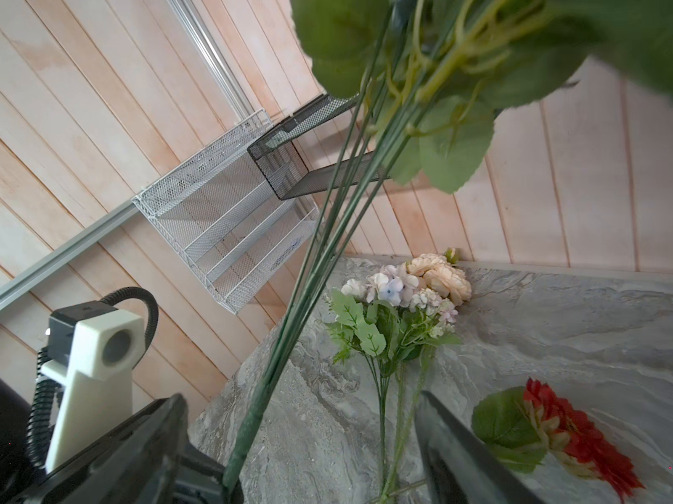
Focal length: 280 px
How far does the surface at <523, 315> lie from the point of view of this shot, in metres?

I'd estimate 0.450 m.

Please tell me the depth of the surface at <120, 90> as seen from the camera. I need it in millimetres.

Somewhere near 544 mm.

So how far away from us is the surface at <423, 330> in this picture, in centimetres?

Roughly 41.7 cm from the viewpoint.

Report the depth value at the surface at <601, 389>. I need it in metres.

About 0.348 m from the camera.

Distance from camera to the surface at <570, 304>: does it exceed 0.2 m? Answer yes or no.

yes

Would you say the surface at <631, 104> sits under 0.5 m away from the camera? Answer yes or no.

yes

